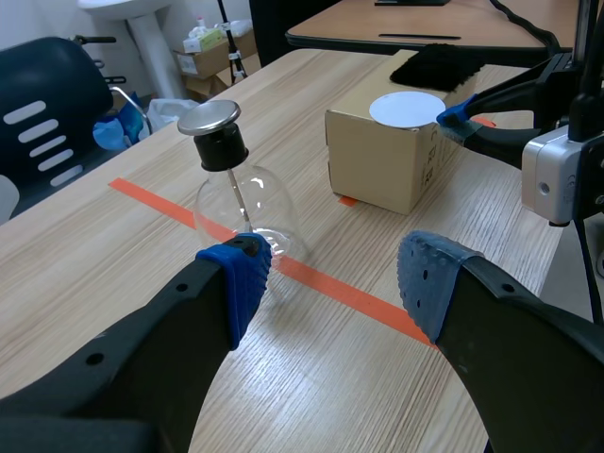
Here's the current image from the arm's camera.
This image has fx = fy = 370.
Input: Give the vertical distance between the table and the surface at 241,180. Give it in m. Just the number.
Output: 0.096
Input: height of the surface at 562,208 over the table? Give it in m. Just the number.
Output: 0.137
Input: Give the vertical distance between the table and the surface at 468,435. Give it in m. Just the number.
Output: 0.000
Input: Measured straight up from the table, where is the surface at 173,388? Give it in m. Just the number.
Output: 0.191
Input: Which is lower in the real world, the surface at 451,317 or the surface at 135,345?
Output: surface at 451,317
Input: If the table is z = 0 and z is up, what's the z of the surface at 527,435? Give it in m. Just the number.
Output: 0.175
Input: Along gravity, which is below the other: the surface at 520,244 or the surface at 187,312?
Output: surface at 520,244
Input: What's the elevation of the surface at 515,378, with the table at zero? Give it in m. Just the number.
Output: 0.182
